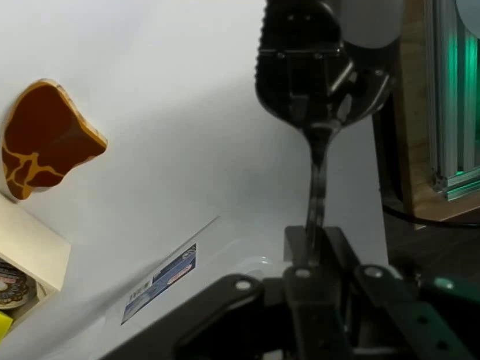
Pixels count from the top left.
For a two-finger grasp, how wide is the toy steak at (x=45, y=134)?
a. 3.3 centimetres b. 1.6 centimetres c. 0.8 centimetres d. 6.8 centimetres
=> d
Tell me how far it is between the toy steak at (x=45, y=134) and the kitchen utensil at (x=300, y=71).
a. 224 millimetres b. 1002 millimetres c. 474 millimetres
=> a
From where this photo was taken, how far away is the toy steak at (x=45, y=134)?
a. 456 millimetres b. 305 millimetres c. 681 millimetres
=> b
